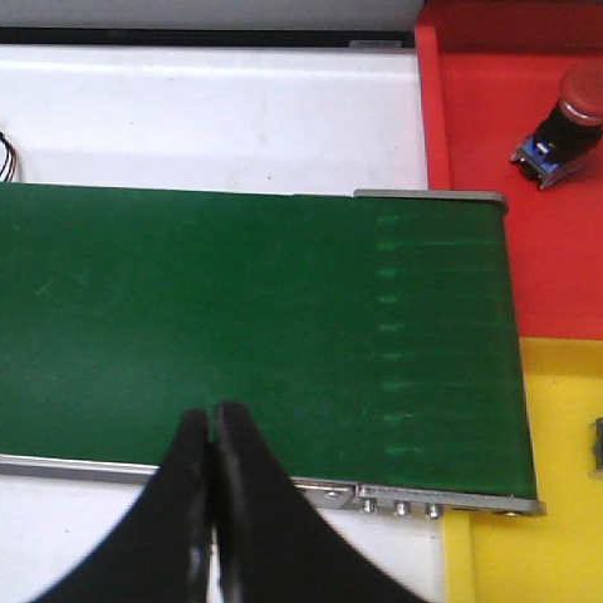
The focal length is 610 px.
What's the spacing between the jaw tips and the yellow tray at <553, 558>, in centimeters? 27.2
Fingertips to the red tray at <494, 57>: how far, in centimeters? 42.8
